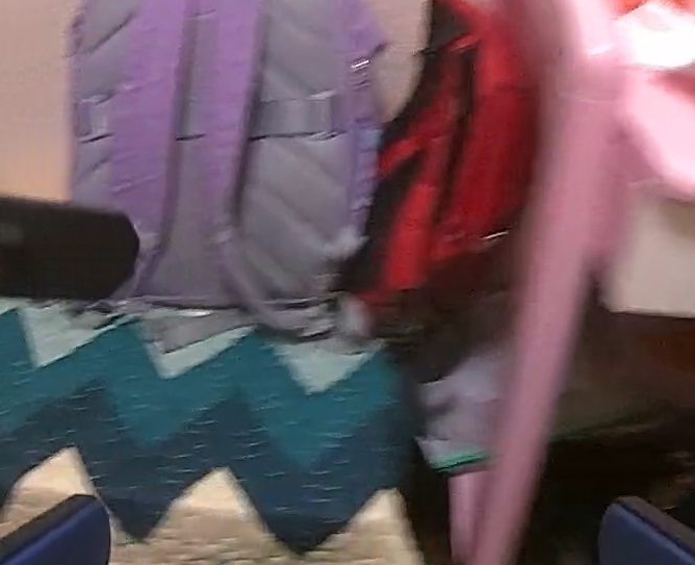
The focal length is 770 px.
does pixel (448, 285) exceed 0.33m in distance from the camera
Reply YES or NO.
YES
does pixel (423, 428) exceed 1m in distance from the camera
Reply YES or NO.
NO
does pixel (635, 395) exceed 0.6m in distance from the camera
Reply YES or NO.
YES
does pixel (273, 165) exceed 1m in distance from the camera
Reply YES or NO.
NO
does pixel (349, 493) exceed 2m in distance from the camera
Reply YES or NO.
NO
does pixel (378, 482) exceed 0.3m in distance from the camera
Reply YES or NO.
YES
